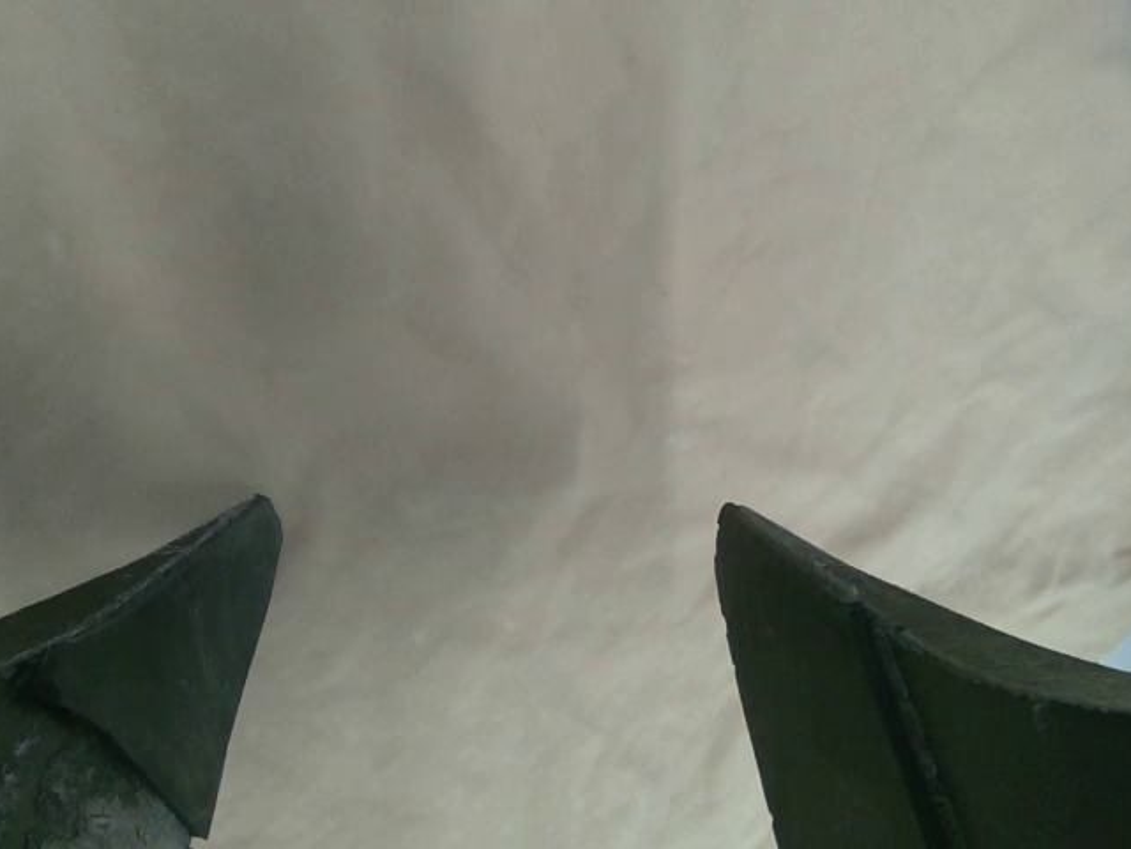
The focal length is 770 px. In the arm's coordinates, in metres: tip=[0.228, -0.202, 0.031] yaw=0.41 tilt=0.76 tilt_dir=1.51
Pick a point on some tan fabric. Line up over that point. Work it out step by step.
Tan fabric: at (509, 275)
Going straight down, the gripper lands at: (449, 487)
Gap right in the picture: about 0.013 m
Gap up in the picture: about 0.047 m
Picture right, in the arm's axes = (cos(yaw), sin(yaw)) = (cos(0.41), sin(0.41)) = (0.917, 0.399)
Picture up, in the arm's axes = (-sin(yaw), cos(yaw)) = (-0.399, 0.917)
Move = gap right * picture right + gap up * picture up = 0.013 * (0.917, 0.399) + 0.047 * (-0.399, 0.917) = (-0.007, 0.048) m
Target = tip + move = (0.228, -0.202) + (-0.007, 0.048) = (0.221, -0.154) m
Distance to move = sqrt((-0.007)^2 + 0.048^2) = 0.049 m
Lined up to begin with (within 0.02 m)? 0.049 >= 0.02, so no
